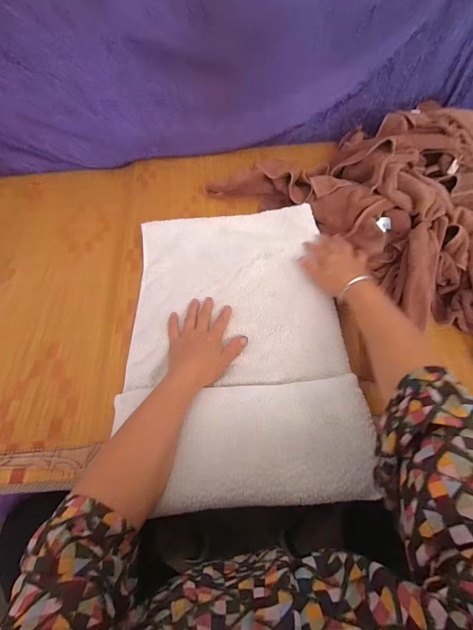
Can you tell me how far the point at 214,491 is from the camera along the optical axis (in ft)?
1.205

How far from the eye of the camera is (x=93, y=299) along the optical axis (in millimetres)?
613

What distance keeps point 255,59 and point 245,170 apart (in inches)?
9.93

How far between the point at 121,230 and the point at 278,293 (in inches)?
15.61

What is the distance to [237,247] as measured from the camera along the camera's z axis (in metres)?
0.601

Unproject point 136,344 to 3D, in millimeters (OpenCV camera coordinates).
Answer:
(-163, 47, 493)

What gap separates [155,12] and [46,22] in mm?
217

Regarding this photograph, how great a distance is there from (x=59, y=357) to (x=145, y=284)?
0.197m

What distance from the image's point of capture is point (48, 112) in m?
0.740

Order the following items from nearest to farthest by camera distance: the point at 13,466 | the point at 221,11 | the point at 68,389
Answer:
the point at 13,466 < the point at 68,389 < the point at 221,11

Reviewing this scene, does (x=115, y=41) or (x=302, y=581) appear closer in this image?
(x=302, y=581)

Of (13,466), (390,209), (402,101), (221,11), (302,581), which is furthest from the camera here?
(402,101)

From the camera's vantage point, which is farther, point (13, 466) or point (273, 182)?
point (273, 182)

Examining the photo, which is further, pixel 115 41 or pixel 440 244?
pixel 115 41

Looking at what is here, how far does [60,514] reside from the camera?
0.311 m

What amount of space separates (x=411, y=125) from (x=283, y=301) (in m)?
0.505

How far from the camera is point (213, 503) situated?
0.366 m

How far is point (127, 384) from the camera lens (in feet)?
1.501

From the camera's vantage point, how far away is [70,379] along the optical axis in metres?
0.513

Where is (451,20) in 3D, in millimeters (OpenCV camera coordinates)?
(442, -606, 625)

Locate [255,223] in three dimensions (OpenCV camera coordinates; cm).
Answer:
(3.8, -18.5, 61.6)

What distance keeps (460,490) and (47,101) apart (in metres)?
1.019

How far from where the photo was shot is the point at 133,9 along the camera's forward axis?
585 millimetres
